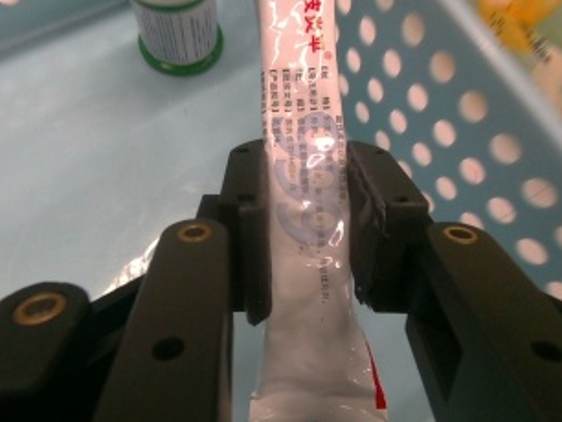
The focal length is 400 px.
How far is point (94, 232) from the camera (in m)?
0.163
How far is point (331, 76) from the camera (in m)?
0.090
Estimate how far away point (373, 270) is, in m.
0.078
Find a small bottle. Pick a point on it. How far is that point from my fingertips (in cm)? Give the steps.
Where the fingertips would meet: at (296, 195), depth ≈ 10.8 cm
Small bottle: at (180, 33), depth ≈ 16.3 cm
Ahead = object depth - fingertip depth = 16.3 - 10.8 = 5.5 cm
Right of the fingertips ≈ -4.5 cm
Down from the fingertips ≈ -6.9 cm
Total distance = sqrt(ahead^2 + right^2 + down^2) = sqrt(5.5^2 + (-4.5)^2 + (-6.9)^2) = 9.9 cm
